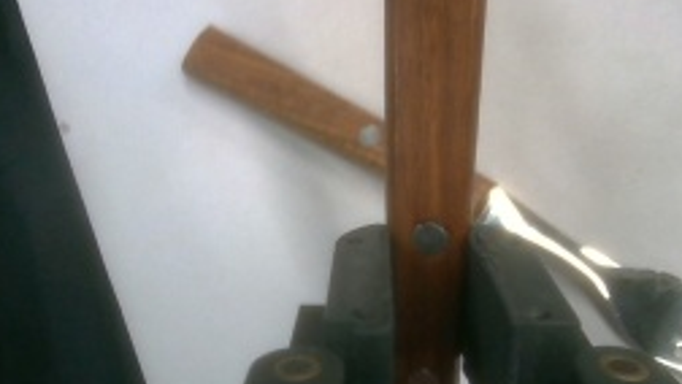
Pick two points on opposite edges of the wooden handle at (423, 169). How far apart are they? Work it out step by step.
True size ~ 1.1 cm
Opposite edges: (391, 169), (472, 169)
Size in the image = 472 - 391 = 81 px
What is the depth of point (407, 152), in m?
0.082
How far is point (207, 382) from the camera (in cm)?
16.4
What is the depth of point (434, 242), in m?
0.086
